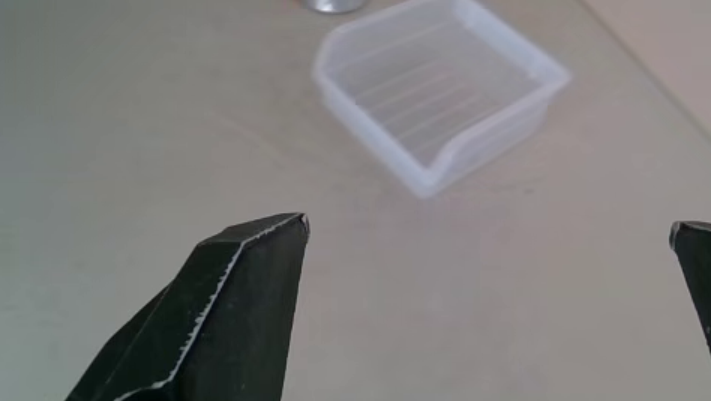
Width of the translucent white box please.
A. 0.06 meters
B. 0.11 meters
B.
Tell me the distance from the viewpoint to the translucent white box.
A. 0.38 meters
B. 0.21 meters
A.
